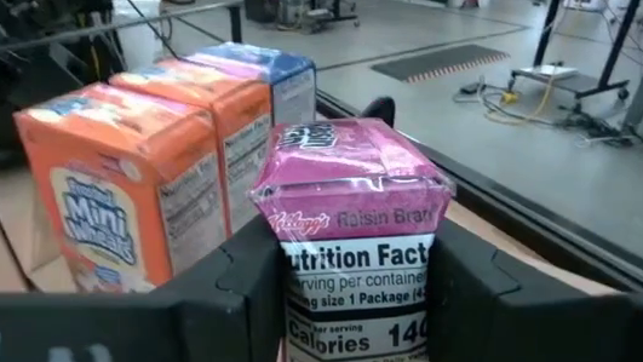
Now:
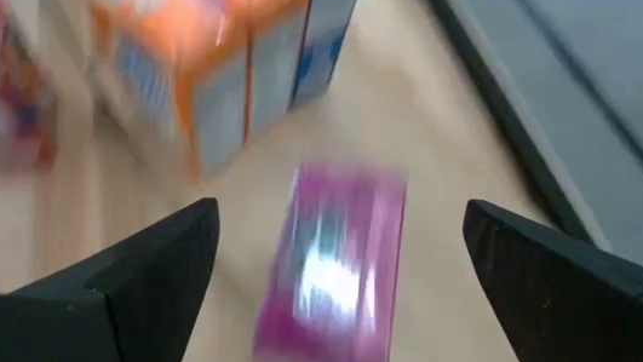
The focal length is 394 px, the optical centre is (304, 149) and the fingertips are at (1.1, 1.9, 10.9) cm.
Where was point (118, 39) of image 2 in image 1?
[61, 174]
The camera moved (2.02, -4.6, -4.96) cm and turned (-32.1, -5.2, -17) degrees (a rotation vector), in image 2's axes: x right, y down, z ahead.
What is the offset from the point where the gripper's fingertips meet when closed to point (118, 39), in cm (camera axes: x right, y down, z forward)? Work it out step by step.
In image 1: (61, 174)
Lens distortion: small
Without the rotation = (61, 174) rotated by (32.1, 5.2, 17) degrees = (108, -139)
Parallax in y = -139 - 39 = -178 px
Pixels from centre = -139 - 149 = -288 px
Depth = (focal length * move down - pixels from centre * move ahead) / parallax = (394 * (-4.6) - (-288) * (-4.96)) / (-178) = (-1812.4 - 1428.48) / (-178) = -3240.88 / (-178) = 18.2 cm
Right of the camera = (x - centre x) * depth / focal length = (118 - 304) * 18.2 / 394 = -8.6 cm
Down from the camera = (y - centre y) * depth / focal length = (39 - 149) * 18.2 / 394 = -5.1 cm
From the fingertips = (right, down, depth) - fingertips = (-8.6, -5.1, 18.2) - (1.1, 1.9, 10.9) = (-9.7, -7.0, 7.3) cm
Between the fingers? no
